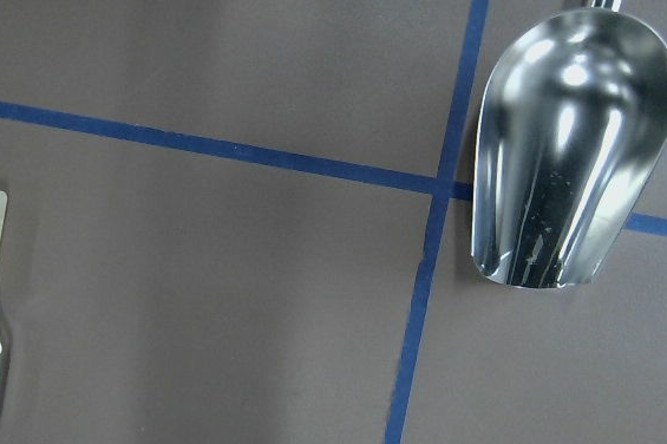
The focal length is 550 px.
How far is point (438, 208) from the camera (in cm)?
32.2
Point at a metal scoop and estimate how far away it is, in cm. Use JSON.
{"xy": [577, 111], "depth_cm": 28.7}
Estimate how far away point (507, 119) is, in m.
0.293
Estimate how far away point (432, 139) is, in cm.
32.0
